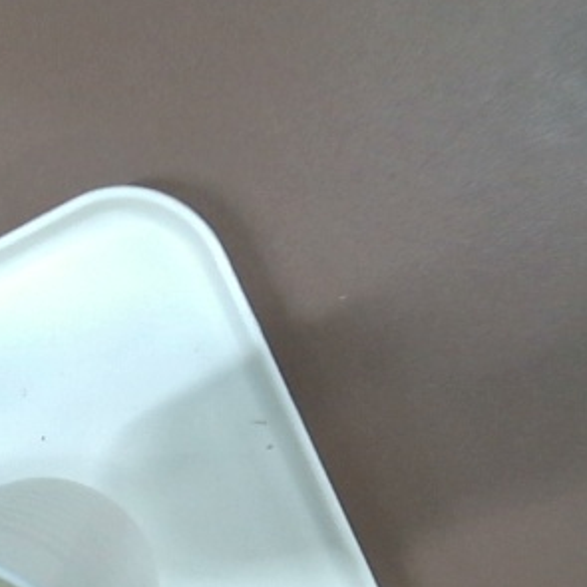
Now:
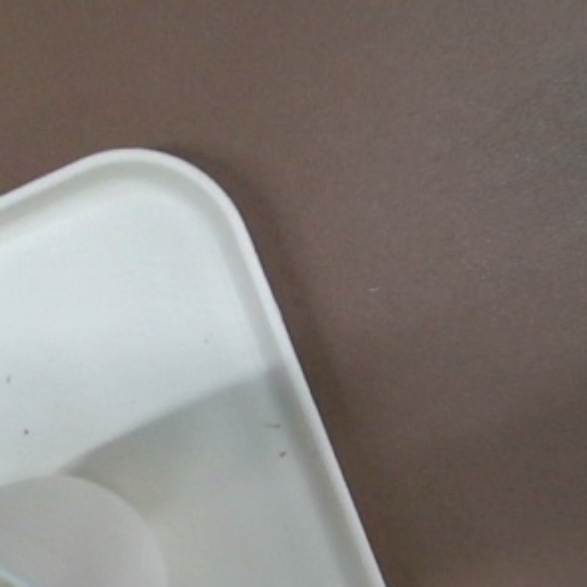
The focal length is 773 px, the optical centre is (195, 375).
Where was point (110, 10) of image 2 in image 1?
[92, 59]
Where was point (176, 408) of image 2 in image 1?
[172, 412]
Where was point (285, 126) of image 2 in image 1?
[255, 155]
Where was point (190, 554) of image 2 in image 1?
[193, 539]
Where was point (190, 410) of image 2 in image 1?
[185, 413]
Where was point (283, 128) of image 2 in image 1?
[253, 156]
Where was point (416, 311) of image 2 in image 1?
[381, 314]
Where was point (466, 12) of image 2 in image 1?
[411, 43]
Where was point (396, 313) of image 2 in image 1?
[364, 317]
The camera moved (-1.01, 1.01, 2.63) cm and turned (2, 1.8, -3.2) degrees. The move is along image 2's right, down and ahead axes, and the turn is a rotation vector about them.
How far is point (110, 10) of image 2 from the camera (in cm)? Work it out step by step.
In image 1: (92, 59)
Lens distortion: small
With the camera's turn undone = (92, 59) rotated by (-2, -1.8, 3.2) degrees = (86, 83)
Disparity in y = 83 − 10 = 73 px
Pixels from centre = 83 − 375 = -292 px
Depth = (focal length × move down − pixels from centre × move ahead) ÷ disparity = (773 × 1.01 − (-292) × 2.63) ÷ 73 = (780.73 − (-767.96)) ÷ 73 = 1548.69 ÷ 73 = 21.2 cm
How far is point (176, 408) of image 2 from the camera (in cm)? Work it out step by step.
In image 1: (172, 412)
Lens distortion: small
With the camera's turn undone = (172, 412) rotated by (-2, -1.8, 3.2) degrees = (145, 437)
Disparity in x = 145 − 176 = -31 px
Pixels from centre = 145 − 195 = -50 px
Depth = (focal length × move right − pixels from centre × move ahead) ÷ disparity = (773 × (-1.01) − (-50) × 2.63) ÷ (-31) = (-780.73 − (-131.5)) ÷ (-31) = -649.23 ÷ (-31) = 20.9 cm
